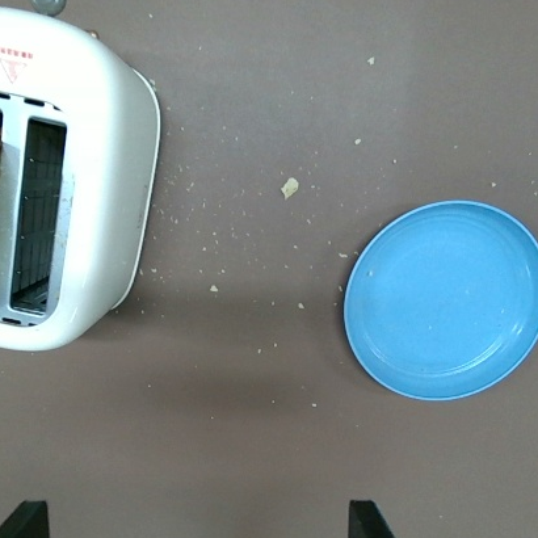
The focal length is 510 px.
> If the toaster were shoved to the left across the picture, would it head toward the edge or the middle?
The edge
> If this photo were printed mirror-reversed across a two-page spread, which page would the blue plate seen at (448, 288) be on, left or right?
Left
> If someone wants to set a spoon beside the toaster on the side opposite the gripper, which side, left or right, in the camera's view should they use?
Left
